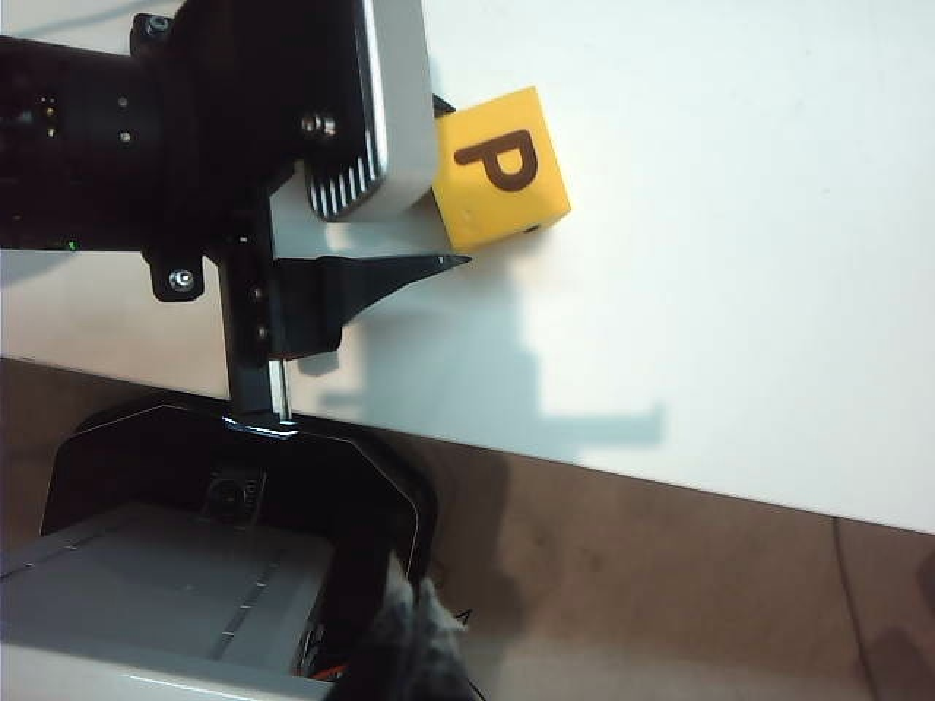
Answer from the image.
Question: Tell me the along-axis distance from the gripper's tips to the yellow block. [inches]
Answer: 7.7 inches

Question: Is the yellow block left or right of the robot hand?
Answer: right

